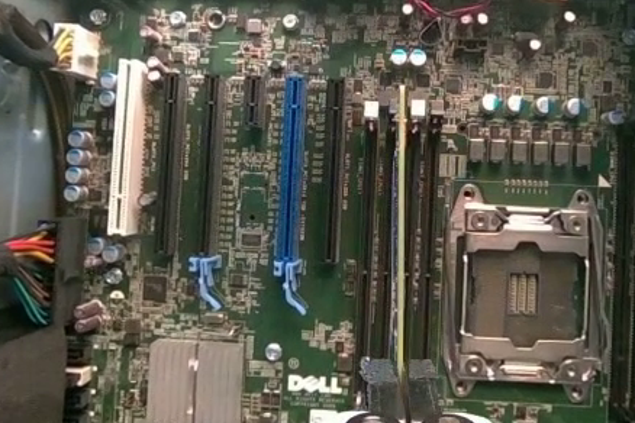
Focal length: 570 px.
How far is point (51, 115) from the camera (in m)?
0.289
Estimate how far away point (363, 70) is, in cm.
29.1
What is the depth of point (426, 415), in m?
0.112
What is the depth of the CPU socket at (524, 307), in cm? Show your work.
True size ≈ 8.4 cm
Edge pixels: (521, 381), (530, 208)
Apparent size = √((530 − 521)² + (381 − 208)²) = 173 px
Depth = focal length × true size / apparent size = 570 × 8.4 / 173 = 27.7 cm
